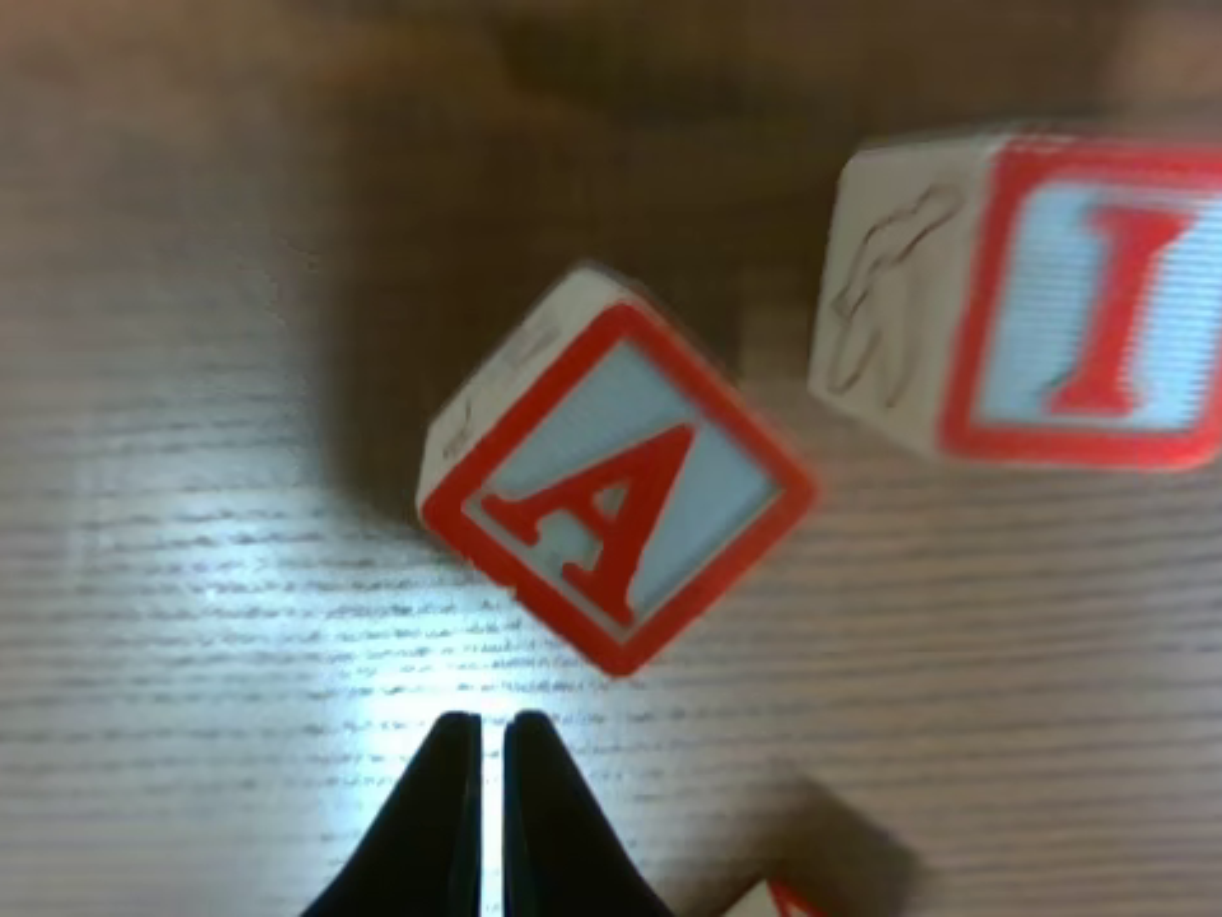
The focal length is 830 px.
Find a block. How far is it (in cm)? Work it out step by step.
Position in the image: (614, 487)
Edges: (497, 583), (712, 368)
Span in the image = √((712 − 497)² + (583 − 368)²) = 304 px
Physical span ≈ 3.0 cm
Distance from the camera = focal length × physical span / span in the image = 830 × 3.0 / 304 = 8.2 cm
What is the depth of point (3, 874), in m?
0.13
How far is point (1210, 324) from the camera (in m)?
0.08
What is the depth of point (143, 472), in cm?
11.1
